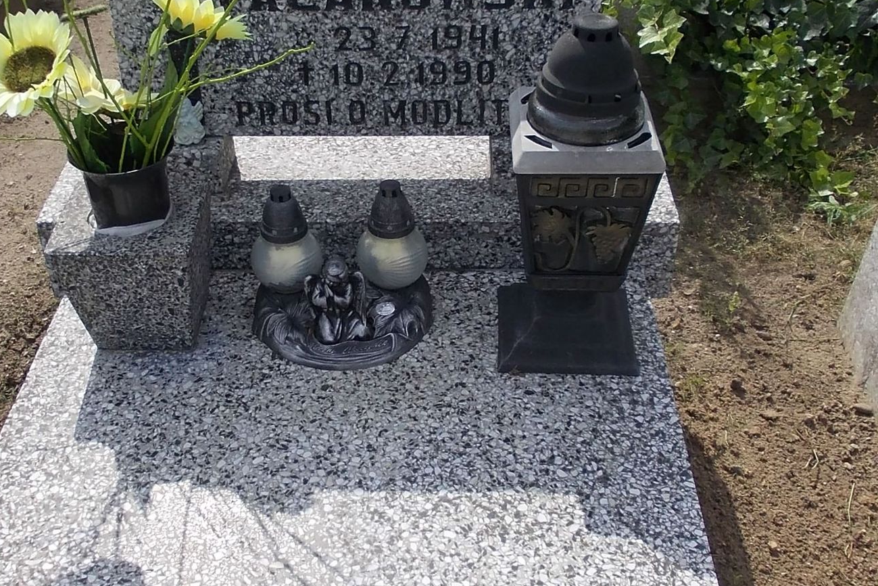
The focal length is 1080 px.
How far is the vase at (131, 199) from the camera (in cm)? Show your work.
Edge pixels: (89, 202), (169, 190)
True size ≈ 11.6 cm
Apparent size = √((169 − 89)² + (202 − 190)²) = 81 px
Depth = focal length × true size ÷ apparent size = 1080 × 11.6 ÷ 81 = 154.7 cm
